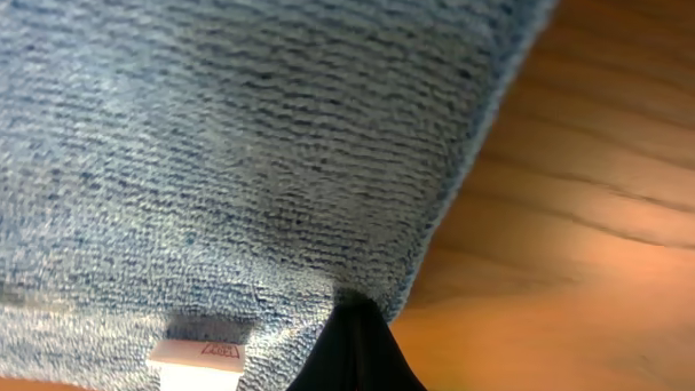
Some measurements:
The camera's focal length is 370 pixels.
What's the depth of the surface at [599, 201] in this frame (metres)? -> Depth: 0.077m.
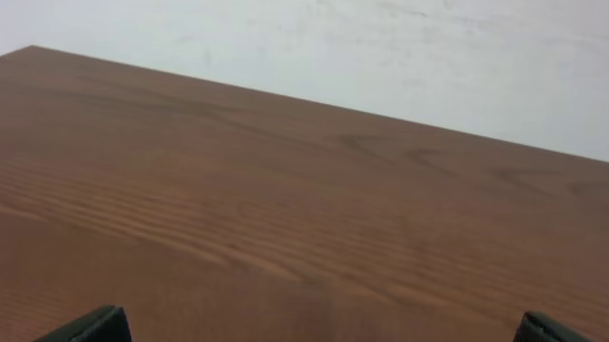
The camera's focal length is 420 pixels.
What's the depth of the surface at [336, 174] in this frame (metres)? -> Depth: 0.464m.
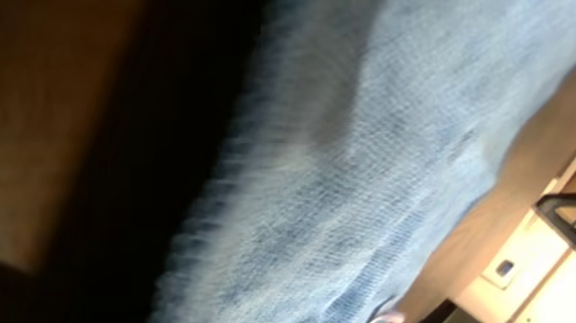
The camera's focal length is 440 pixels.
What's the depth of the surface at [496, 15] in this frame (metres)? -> Depth: 0.140m.
